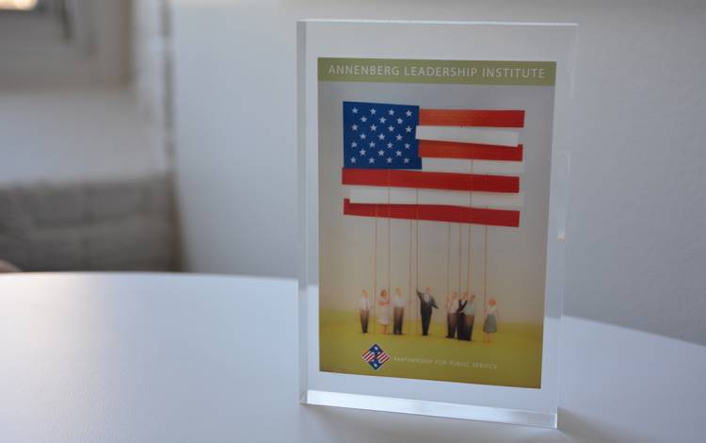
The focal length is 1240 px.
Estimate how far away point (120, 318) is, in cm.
69.7
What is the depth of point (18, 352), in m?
0.645
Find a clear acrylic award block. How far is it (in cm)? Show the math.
Position in the image: (433, 216)
Edge pixels: (433, 24), (433, 414)
Apparent size = 414 - 24 = 390 px
True size ≈ 17.6 cm
Distance from the camera = focal length × true size / apparent size = 1240 × 17.6 / 390 = 56.0 cm
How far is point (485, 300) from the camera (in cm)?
56.2
